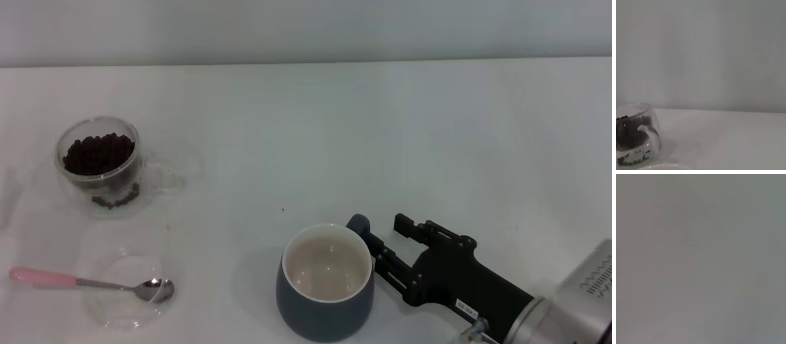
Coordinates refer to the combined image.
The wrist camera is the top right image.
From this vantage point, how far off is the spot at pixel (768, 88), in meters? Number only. 0.546
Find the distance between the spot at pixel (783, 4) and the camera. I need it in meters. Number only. 0.476
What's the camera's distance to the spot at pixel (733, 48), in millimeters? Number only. 553
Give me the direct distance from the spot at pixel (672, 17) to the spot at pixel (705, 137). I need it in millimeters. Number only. 257
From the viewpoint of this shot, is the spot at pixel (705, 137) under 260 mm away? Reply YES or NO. NO
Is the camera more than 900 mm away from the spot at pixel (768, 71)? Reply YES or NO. NO
